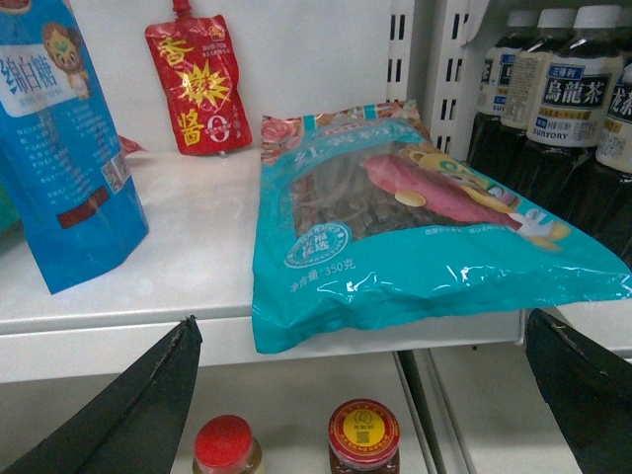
(1) Tell me whether the teal packet at (380, 232) is left or right of the end effector.
Solution: Right.
(2) Ignoring left-right and up-down, how far ahead of the fingers along the tool axis is the teal packet at (380, 232)? A rough figure will do.
Solution: Around 13 cm.
